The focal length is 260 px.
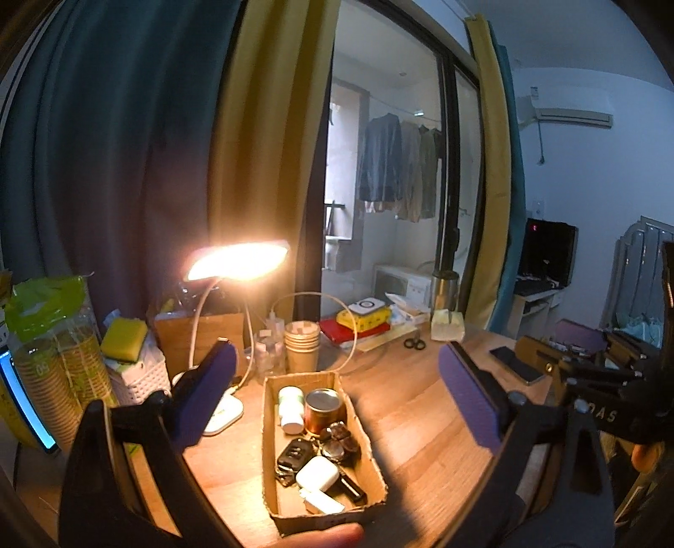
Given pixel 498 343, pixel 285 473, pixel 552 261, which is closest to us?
pixel 285 473

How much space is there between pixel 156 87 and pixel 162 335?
451mm

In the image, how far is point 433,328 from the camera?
2.199 feet

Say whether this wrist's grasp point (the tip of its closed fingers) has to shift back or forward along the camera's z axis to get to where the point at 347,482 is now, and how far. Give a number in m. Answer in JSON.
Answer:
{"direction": "forward", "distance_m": 0.117}

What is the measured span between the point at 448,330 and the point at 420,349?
3.83 inches

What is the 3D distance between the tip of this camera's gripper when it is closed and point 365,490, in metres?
0.263

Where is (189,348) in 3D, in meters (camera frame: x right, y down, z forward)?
(-0.257, 0.132, 0.391)

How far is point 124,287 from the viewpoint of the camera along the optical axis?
1.264 feet

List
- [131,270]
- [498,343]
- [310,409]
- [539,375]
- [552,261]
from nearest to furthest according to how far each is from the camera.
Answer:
[310,409]
[131,270]
[539,375]
[498,343]
[552,261]

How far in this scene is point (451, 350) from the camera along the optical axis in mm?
97

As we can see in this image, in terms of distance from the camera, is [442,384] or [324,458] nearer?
[324,458]

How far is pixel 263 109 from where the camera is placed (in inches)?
17.72

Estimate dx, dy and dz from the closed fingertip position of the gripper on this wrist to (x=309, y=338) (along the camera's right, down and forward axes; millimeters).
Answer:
(-47, 87, 344)

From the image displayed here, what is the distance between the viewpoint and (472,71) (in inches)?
48.79

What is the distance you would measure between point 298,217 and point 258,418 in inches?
16.33

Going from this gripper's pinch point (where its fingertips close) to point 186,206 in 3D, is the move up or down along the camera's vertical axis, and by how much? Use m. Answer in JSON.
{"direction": "up", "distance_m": 0.158}

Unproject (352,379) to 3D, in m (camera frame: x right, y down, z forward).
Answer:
(0.038, 0.224, 0.517)

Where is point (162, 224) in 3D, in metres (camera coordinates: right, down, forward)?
(-0.316, -0.091, 0.393)

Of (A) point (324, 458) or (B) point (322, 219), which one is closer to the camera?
(A) point (324, 458)

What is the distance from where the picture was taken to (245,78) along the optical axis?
0.384 meters

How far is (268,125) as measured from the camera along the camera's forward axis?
46.8 cm

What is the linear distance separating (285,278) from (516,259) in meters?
1.125

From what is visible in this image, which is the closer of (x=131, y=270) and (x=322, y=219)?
(x=131, y=270)

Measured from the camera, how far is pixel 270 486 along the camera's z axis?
0.732 ft

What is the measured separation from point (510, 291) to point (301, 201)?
3.699 feet

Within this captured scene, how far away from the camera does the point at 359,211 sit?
2.453 m

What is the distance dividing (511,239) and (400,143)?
0.978 m
